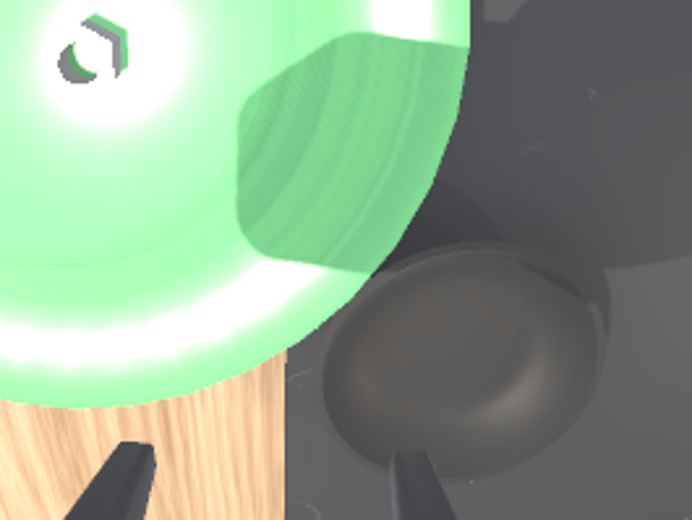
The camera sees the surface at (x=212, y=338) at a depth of 217 millimetres.
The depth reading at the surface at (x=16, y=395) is 218 millimetres.
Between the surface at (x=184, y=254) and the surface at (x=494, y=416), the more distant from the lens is the surface at (x=494, y=416).
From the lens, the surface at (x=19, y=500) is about 271 millimetres away.
